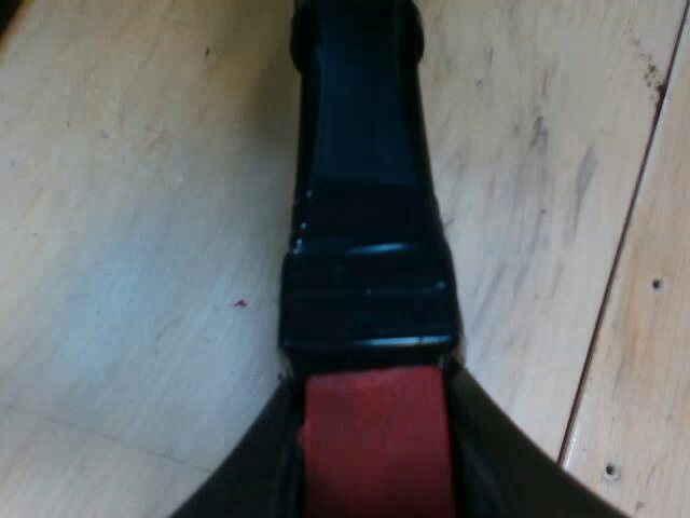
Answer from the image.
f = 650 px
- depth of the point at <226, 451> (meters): 0.22
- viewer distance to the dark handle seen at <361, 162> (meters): 0.10
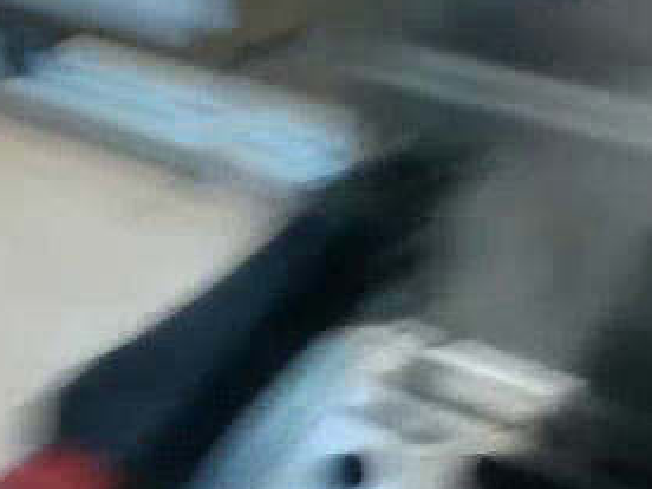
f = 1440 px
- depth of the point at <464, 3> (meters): 0.23
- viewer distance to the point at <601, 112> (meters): 0.22
